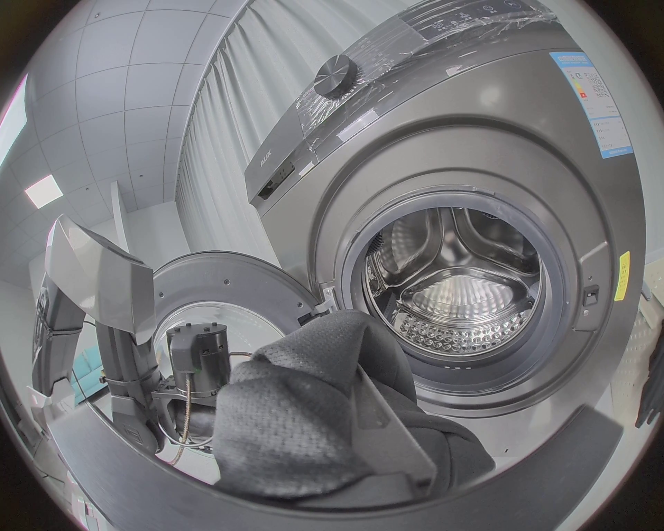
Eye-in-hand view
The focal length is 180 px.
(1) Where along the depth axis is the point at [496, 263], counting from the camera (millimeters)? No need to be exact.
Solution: 356
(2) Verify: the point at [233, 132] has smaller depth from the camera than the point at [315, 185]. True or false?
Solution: False
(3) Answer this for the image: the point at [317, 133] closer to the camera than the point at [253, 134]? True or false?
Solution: True
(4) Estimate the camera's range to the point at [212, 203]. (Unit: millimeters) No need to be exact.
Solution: 1804
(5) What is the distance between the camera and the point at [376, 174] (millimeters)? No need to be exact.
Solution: 200
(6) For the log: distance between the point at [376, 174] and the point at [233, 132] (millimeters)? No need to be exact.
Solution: 1548
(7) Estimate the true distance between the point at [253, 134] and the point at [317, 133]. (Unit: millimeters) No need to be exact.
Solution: 1157
